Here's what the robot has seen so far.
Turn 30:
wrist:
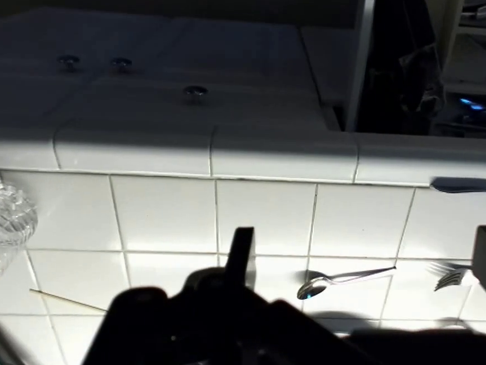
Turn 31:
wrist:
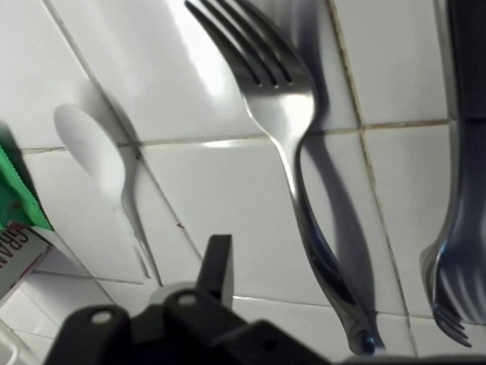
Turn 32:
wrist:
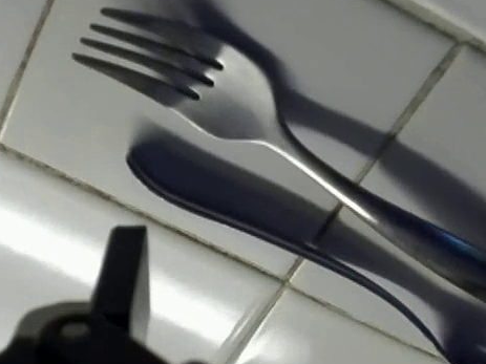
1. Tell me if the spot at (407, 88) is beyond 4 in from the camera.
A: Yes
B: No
A
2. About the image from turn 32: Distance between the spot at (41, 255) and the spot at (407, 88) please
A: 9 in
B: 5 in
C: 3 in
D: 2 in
B
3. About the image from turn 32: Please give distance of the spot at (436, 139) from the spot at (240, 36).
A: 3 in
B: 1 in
A
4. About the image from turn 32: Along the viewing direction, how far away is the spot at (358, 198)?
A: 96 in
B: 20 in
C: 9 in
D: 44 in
C
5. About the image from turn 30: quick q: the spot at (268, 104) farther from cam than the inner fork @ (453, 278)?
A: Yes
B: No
A
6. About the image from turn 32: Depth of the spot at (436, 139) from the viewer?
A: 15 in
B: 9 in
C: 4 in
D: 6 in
B
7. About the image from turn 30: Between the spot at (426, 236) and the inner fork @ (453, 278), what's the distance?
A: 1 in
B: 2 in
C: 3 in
C
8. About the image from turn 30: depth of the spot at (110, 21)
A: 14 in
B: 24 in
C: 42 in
C
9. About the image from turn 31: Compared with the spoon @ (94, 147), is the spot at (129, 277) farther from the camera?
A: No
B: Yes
B
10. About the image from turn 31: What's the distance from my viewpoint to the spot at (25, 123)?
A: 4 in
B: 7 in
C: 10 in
C
